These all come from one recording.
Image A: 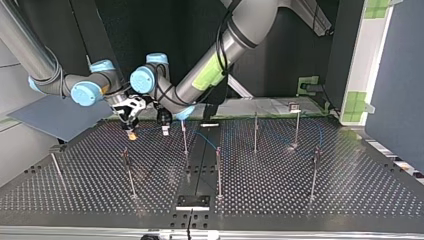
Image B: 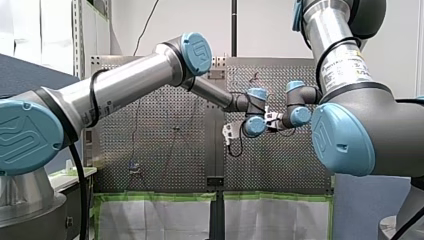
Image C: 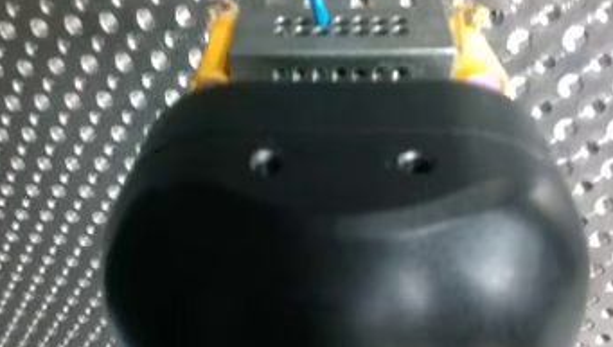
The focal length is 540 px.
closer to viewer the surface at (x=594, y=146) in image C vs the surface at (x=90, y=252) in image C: The surface at (x=594, y=146) in image C
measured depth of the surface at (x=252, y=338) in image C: 2.7 in
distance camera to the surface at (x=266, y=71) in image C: 4.6 in
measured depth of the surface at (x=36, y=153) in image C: 11.4 in
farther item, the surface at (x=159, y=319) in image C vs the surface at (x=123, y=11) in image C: The surface at (x=123, y=11) in image C
